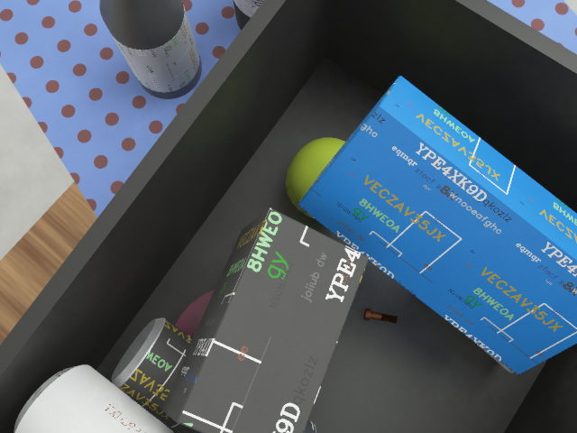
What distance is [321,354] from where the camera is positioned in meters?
0.344

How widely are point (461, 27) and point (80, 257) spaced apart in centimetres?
25.7

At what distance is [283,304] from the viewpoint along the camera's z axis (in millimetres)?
343

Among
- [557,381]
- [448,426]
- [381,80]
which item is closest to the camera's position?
[557,381]

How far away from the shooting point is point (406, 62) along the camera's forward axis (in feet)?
1.504

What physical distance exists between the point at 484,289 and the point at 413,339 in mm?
131

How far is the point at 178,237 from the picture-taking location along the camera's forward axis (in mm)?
465

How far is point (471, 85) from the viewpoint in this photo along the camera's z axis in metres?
0.431

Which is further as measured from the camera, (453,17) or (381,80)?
(381,80)

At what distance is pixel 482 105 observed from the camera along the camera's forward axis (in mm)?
444

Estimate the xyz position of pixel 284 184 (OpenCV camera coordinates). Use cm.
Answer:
(-0.3, -2.6, 51.3)

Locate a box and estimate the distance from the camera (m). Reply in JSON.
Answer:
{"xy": [455, 226], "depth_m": 0.352}

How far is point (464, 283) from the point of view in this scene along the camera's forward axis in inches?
14.65

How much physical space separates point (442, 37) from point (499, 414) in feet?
0.918

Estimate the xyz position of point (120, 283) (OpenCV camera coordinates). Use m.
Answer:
(-0.108, 0.043, 0.407)

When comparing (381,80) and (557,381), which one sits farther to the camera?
(381,80)

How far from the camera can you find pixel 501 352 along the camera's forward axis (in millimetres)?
391

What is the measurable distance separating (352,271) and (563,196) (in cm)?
22.4
